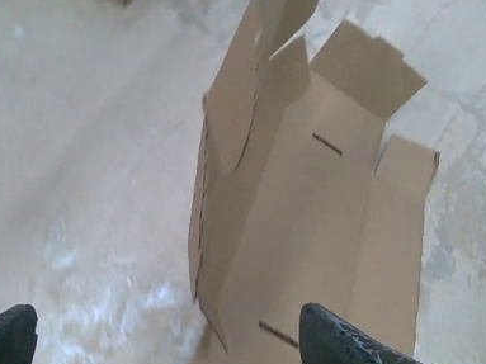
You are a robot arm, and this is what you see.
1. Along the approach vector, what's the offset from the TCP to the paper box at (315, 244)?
about 14.9 centimetres
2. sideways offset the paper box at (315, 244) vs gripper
9.5 centimetres to the right
